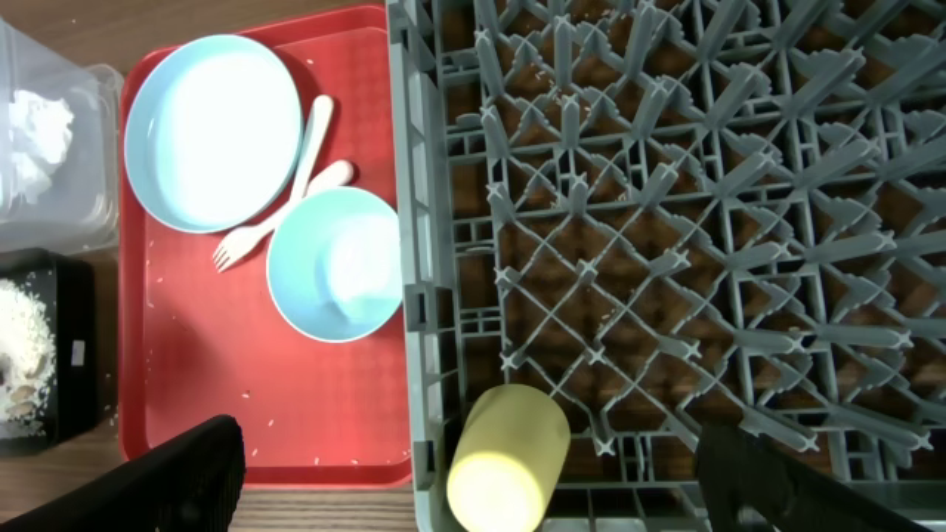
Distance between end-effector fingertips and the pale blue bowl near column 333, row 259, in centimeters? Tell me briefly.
Distance is 34.2 centimeters.
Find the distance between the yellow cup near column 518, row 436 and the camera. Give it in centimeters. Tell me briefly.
About 28.8 centimeters from the camera.
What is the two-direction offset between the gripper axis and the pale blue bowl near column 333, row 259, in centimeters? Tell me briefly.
You'd move 11.9 centimeters left and 9.6 centimeters down.
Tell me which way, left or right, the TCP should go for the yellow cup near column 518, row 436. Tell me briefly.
Hmm, right.
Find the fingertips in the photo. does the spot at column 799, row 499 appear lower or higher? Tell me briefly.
In the photo, the spot at column 799, row 499 appears lower than the fingertips.
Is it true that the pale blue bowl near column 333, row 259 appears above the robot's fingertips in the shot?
Yes.
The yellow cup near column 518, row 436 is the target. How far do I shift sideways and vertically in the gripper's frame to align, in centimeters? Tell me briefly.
You'd move 2.9 centimeters right and 14.2 centimeters down.
